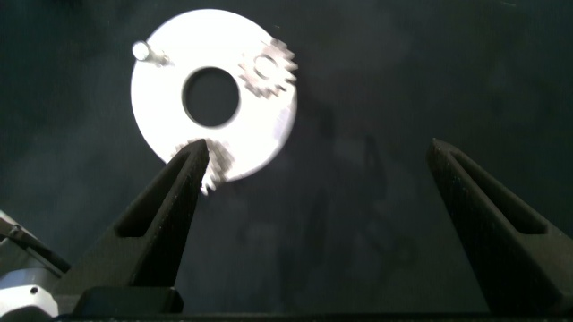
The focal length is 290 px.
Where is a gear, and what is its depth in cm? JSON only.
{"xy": [267, 65], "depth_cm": 21.5}
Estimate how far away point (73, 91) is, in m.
0.254
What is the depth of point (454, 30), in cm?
22.2
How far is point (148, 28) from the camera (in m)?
0.239
